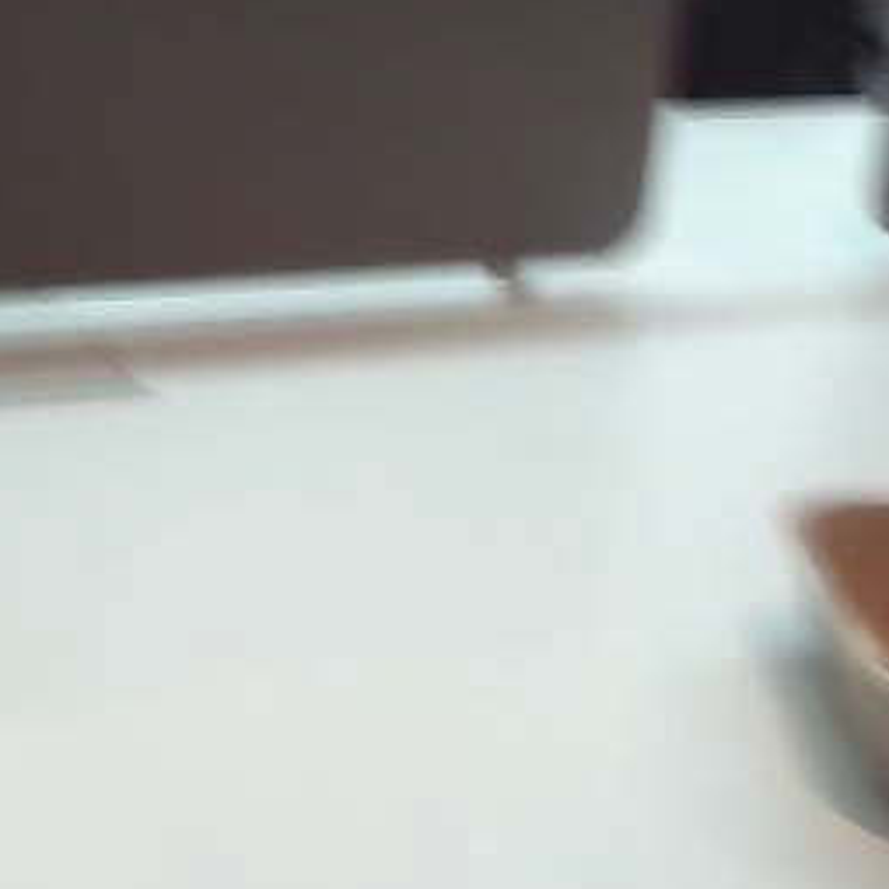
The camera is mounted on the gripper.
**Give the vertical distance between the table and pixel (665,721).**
0.0 cm

